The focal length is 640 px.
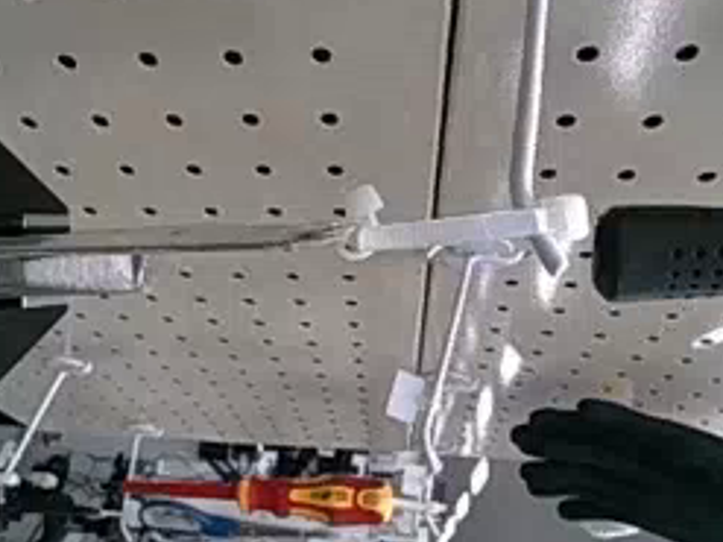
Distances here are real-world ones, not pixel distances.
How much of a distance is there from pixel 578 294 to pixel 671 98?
0.14m

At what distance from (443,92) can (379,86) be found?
0.073ft

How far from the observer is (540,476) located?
423 mm

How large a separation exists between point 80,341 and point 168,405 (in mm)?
139

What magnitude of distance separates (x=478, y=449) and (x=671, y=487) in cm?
23.4

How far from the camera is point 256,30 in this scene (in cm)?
19.5

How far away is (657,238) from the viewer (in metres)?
0.15

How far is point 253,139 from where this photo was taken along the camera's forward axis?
0.784 feet

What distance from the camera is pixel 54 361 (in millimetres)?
458

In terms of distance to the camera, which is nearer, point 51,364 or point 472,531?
point 51,364

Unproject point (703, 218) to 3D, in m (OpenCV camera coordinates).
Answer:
(0.079, -0.012, 0.150)

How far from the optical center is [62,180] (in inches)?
10.49

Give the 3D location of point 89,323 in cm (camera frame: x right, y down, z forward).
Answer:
(-17.5, 3.4, 39.7)

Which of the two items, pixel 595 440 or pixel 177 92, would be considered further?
pixel 595 440

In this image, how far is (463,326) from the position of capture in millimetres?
371

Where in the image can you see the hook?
(534, 60)

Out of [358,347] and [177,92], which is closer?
[177,92]

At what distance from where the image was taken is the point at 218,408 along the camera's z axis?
21.40 inches
